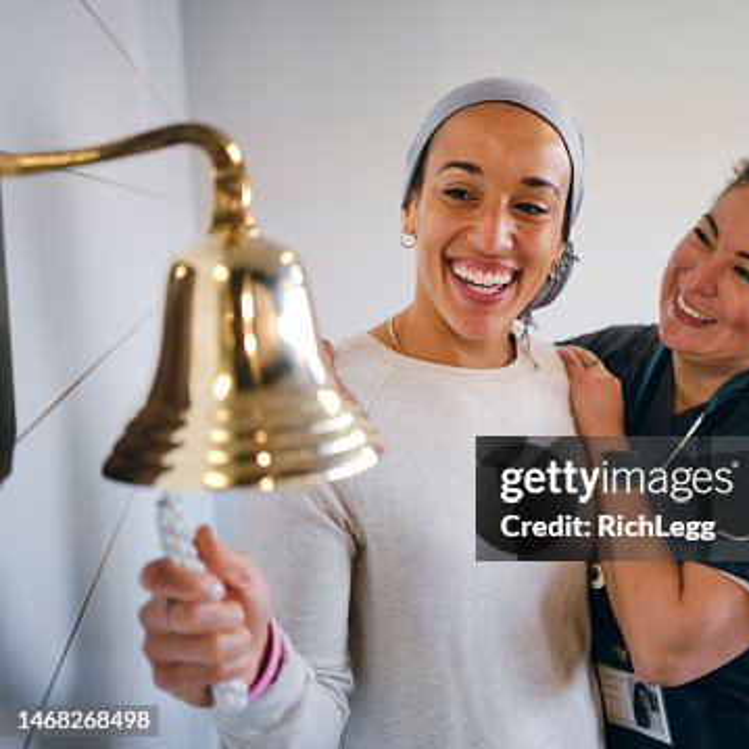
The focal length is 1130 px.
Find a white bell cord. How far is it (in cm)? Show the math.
Pixel: (190, 560)
Opposite edges: (163, 495), (234, 712)
Size in pixels = √((234 − 163)² + (712 − 495)²) = 228 px
Real size ≈ 12.7 cm
Depth = focal length × real size / size in pixels = 1130 × 12.7 / 228 = 62.9 cm
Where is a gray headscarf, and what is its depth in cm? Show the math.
Pixel: (539, 109)
Opposite edges: (474, 82), (570, 272)
Size in pixels = √((570 − 474)² + (272 − 82)²) = 213 px
Real size ≈ 19.7 cm
Depth = focal length × real size / size in pixels = 1130 × 19.7 / 213 = 104.5 cm
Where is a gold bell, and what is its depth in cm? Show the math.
Pixel: (240, 380)
Opposite edges: (234, 236), (245, 485)
Size in pixels = √((245 − 234)² + (485 − 236)²) = 249 px
Real size ≈ 13.2 cm
Depth = focal length × real size / size in pixels = 1130 × 13.2 / 249 = 59.9 cm
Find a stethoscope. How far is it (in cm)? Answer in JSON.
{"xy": [722, 399], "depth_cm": 126.8}
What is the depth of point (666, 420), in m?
1.319
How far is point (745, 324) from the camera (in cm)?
124.5
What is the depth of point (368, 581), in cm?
100.8
